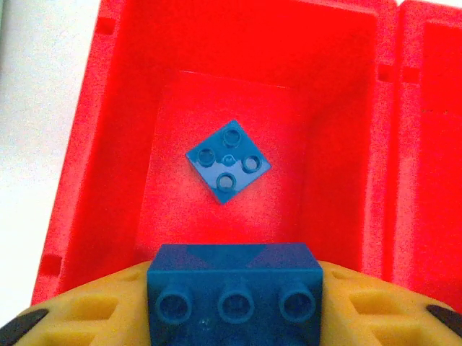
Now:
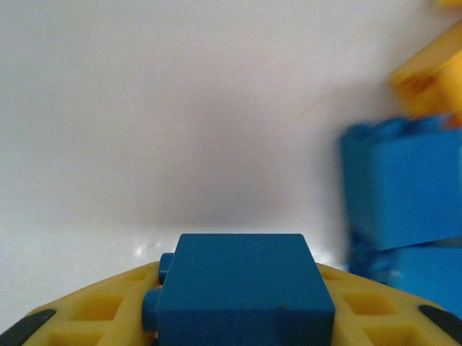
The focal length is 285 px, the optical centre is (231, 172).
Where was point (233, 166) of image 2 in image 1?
out of view
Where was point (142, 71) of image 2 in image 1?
out of view
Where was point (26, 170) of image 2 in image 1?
out of view
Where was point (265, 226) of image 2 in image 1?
out of view
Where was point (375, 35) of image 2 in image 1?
out of view
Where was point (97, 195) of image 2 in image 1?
out of view
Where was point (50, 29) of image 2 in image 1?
out of view
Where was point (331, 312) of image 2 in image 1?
on the gripper
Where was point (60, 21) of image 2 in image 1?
out of view
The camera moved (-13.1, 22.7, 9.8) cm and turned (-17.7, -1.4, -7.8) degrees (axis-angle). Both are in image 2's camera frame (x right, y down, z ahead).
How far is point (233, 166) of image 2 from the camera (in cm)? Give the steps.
Same point in image 1: out of view, so can't triangulate
Depth by eye ≈ 12.3 cm
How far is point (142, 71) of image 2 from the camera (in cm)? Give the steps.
Same point in image 1: out of view, so can't triangulate
Depth by eye ≈ 11.4 cm
